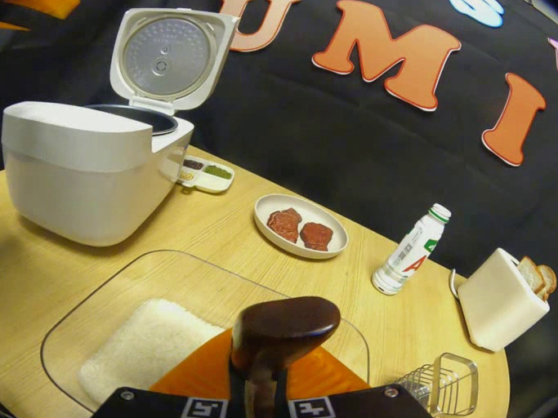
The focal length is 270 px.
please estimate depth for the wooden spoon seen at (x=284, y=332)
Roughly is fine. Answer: roughly 7 centimeters
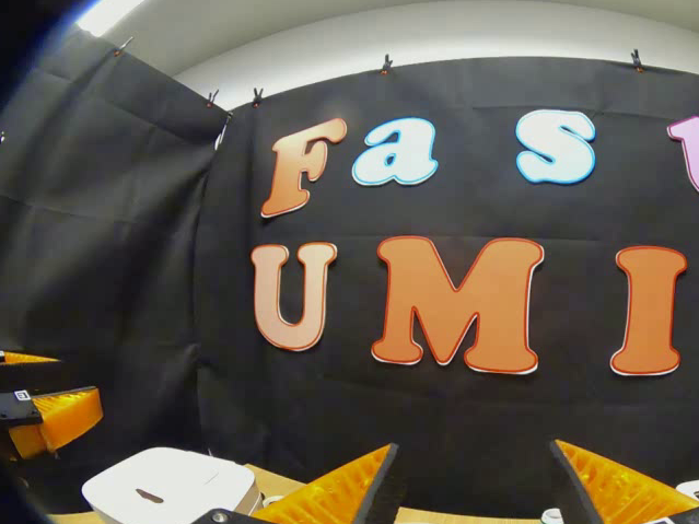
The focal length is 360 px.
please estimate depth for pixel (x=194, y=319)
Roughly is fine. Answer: roughly 102 centimeters
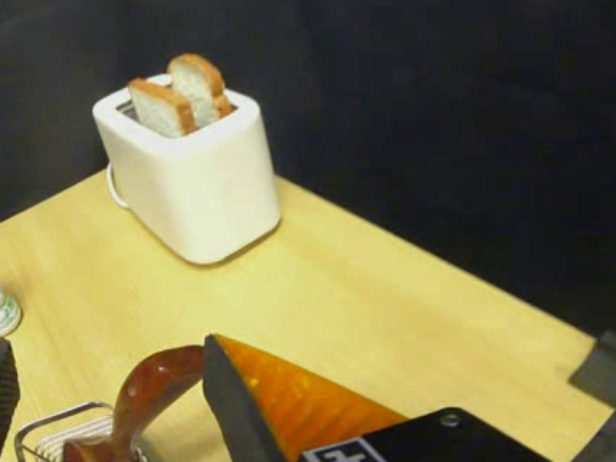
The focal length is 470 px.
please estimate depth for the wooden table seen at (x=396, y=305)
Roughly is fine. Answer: roughly 41 centimeters
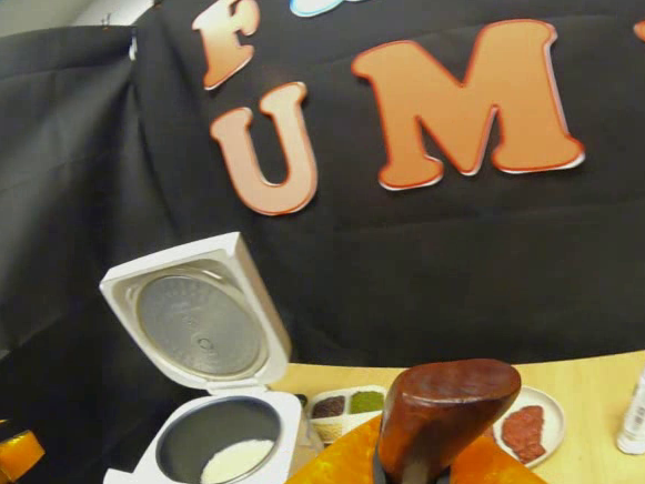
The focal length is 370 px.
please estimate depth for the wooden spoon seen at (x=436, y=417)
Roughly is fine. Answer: roughly 7 centimeters
